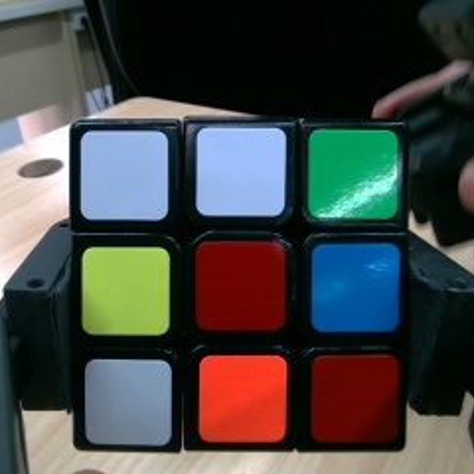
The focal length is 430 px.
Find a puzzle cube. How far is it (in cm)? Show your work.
Position in the image: (237, 285)
Edge pixels: (72, 285), (406, 282)
Size in the image = √((406 − 72)² + (285 − 282)²) = 334 px
Actual size ≈ 6.0 cm
Depth = focal length × actual size / size in the image = 430 × 6.0 / 334 = 7.7 cm
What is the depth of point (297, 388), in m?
0.078
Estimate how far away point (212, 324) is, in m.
0.078
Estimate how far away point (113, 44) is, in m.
1.318
